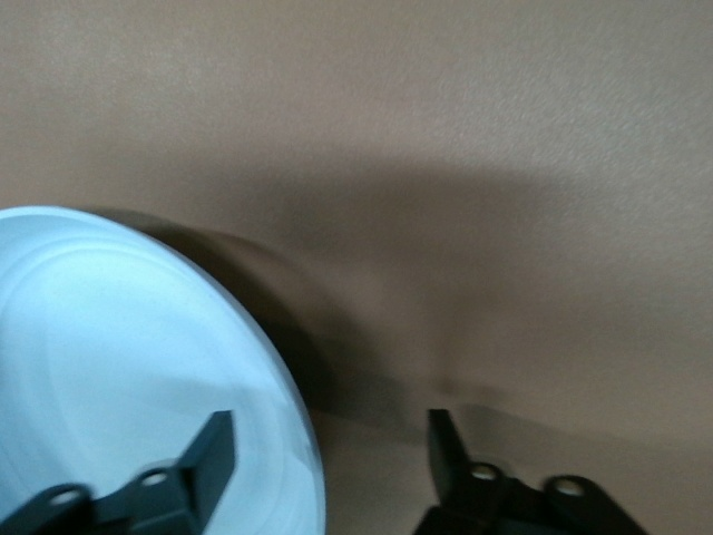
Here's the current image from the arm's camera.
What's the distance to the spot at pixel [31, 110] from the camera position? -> 18.0 centimeters
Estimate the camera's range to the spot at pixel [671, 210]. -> 12.7 centimeters
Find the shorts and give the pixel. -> no shorts in this image
